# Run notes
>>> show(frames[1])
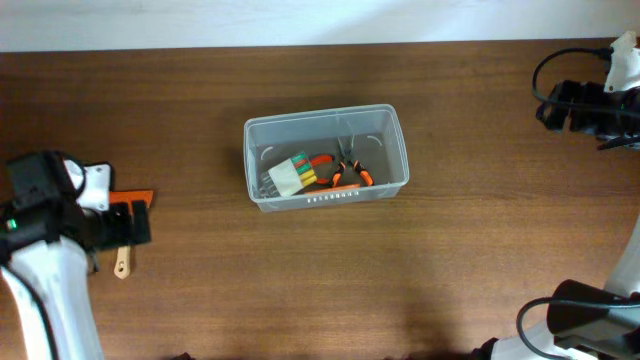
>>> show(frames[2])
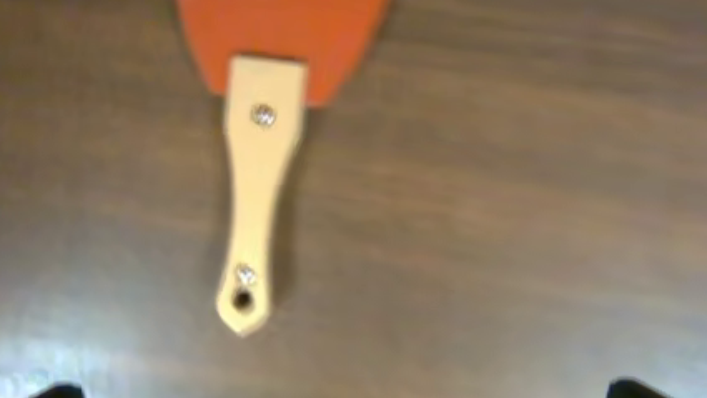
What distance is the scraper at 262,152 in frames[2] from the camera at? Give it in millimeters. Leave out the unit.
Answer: 249
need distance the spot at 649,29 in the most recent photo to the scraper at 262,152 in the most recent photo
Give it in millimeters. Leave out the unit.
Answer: 189
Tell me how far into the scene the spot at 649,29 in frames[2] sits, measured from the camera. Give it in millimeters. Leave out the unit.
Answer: 254
